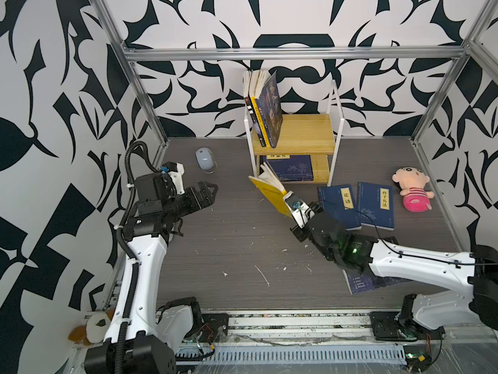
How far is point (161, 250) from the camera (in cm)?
51.8
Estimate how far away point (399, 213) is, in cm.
101.0
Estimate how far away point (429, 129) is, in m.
1.212
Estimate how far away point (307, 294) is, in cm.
81.3
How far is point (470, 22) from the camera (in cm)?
90.0
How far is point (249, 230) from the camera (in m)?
0.950
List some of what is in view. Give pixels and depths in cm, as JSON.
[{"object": "black barcode book on shelf", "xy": [246, 75], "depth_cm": 84.7}]
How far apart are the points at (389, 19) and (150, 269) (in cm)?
98.7
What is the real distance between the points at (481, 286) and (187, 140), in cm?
117.4
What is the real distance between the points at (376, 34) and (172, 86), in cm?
79.5
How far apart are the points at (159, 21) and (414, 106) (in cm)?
105.0
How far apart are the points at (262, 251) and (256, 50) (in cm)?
71.1
